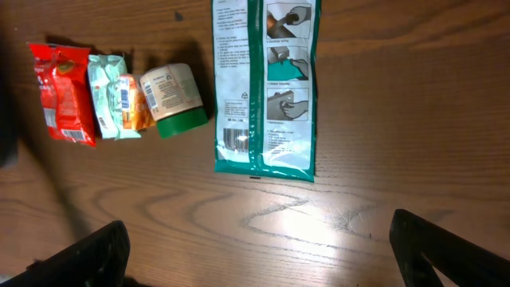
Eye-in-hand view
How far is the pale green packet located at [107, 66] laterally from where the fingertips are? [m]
0.22m to the left
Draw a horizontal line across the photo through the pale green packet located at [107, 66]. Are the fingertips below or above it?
below
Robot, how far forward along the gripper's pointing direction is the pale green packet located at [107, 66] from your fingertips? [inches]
12in
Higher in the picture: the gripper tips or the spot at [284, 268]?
the gripper tips
